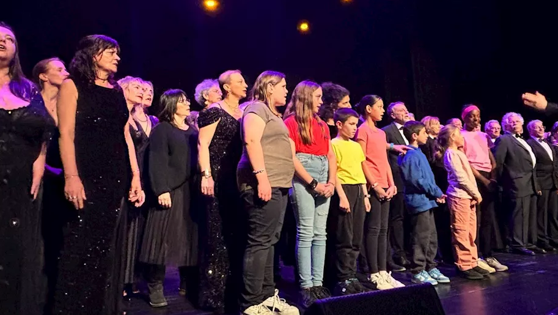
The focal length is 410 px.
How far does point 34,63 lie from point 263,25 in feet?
11.5

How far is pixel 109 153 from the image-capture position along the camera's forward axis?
232 cm

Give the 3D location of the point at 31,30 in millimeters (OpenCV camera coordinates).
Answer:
(-2880, -1474, 4795)

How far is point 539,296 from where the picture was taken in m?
2.97

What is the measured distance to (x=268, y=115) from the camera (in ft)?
8.94

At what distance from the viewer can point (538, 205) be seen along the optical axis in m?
5.47

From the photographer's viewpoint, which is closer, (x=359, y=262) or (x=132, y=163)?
(x=132, y=163)

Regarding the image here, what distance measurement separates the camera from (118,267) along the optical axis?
244 cm

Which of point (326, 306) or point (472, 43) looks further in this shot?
point (472, 43)

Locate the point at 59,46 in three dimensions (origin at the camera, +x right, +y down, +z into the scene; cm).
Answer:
(-265, -134, 497)

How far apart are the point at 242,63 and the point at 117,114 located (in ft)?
14.7

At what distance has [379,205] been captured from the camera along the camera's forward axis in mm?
3547

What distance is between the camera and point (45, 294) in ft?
7.36

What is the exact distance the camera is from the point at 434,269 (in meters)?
3.74

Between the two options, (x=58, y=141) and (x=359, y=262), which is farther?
(x=359, y=262)

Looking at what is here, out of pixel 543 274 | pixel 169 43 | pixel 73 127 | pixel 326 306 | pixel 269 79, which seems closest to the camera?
pixel 326 306

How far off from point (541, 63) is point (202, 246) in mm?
8109

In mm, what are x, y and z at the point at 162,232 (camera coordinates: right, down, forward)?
(-912, 586, 3246)

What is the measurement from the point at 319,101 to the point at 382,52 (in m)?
5.67

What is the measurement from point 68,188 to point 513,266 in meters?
4.25

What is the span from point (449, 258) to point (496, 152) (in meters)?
1.60

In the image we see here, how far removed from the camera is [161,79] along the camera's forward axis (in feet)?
19.6

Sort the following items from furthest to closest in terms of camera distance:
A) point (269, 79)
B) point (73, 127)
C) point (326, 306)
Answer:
point (269, 79) → point (73, 127) → point (326, 306)
